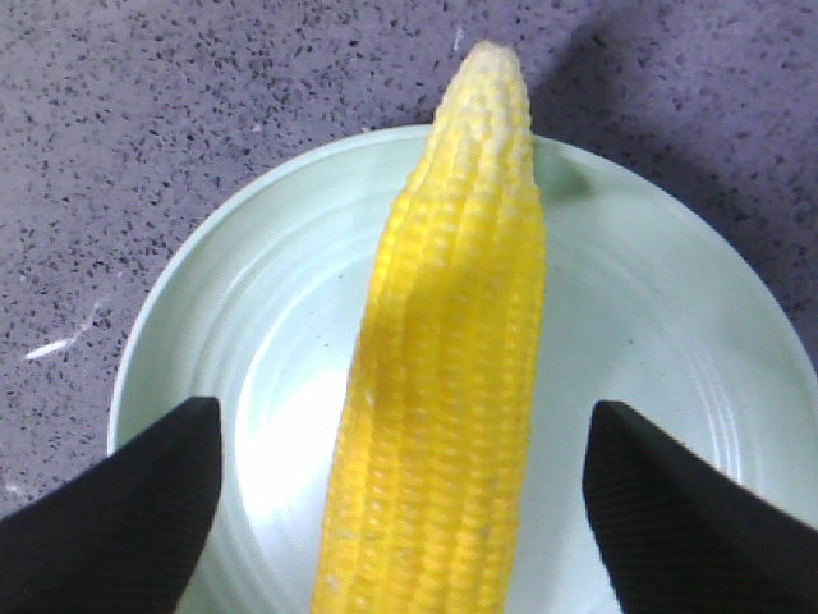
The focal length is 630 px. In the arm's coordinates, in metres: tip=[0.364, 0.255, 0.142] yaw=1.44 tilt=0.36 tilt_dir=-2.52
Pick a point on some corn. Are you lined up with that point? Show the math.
Corn: pixel (432, 434)
Going straight down, the gripper lands at: (430, 415)
Offset right in the image ≈ 0.001 m
Offset up in the image ≈ -0.004 m
Image right, in the arm's axes = (cos(yaw), sin(yaw)) = (cos(1.44), sin(1.44)) = (0.130, 0.991)
Image up, in the arm's axes = (-sin(yaw), cos(yaw)) = (-0.991, 0.130)
Move = offset right × image right + offset up × image up = 0.001 × (0.130, 0.991) + (-0.004) × (-0.991, 0.130) = (0.004, 0.000) m
Target = tip + move = (0.364, 0.255) + (0.004, 0.000) = (0.368, 0.255) m
Length of the move = √(0.004² + 0.000²) = 0.004 m
Lined up (within 0.02 m)? 0.004 < 0.02, so yes
